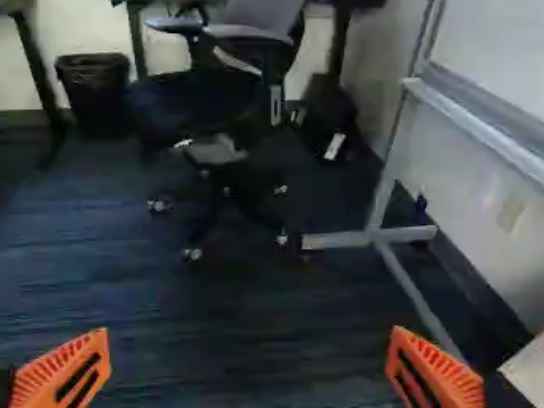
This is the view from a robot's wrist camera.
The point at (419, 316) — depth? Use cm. 128.2 centimeters
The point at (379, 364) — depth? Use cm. 111.6 centimeters
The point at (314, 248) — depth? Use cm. 148.3 centimeters
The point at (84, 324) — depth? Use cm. 114.2 centimeters
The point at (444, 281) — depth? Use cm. 142.1 centimeters
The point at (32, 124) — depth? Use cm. 231.7 centimeters
